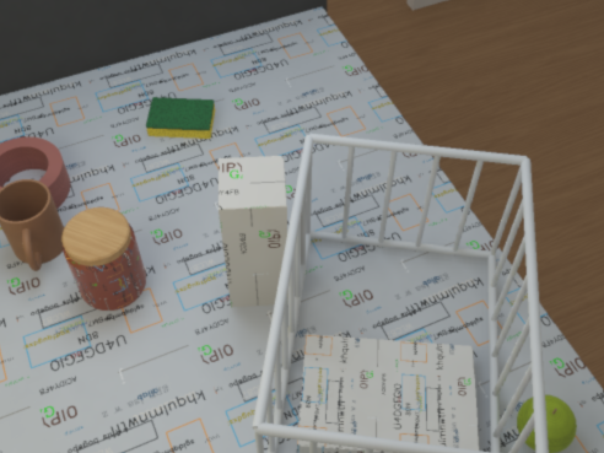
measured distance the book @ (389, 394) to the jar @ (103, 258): 0.359 metres
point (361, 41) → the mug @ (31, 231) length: 1.778 metres
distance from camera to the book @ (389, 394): 0.873 metres
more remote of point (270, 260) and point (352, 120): Point (352, 120)
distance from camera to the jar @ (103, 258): 0.873 metres
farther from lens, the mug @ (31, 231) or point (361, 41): Point (361, 41)
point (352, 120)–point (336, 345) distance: 0.393 metres
